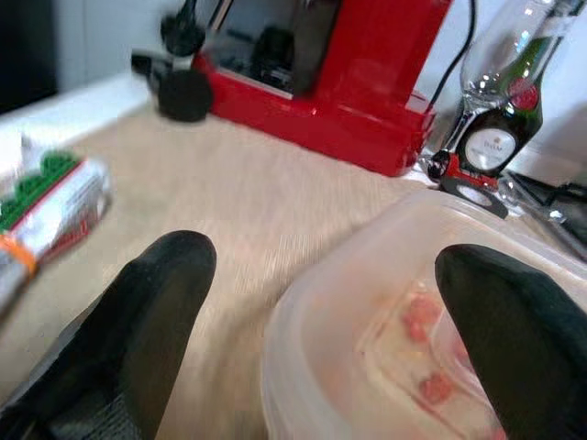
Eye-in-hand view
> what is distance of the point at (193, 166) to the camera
About 272 millimeters
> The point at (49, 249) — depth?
About 160 millimeters
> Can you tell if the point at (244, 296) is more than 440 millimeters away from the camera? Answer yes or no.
No
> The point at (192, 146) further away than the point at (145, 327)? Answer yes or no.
Yes
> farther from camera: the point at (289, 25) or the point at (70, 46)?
The point at (70, 46)
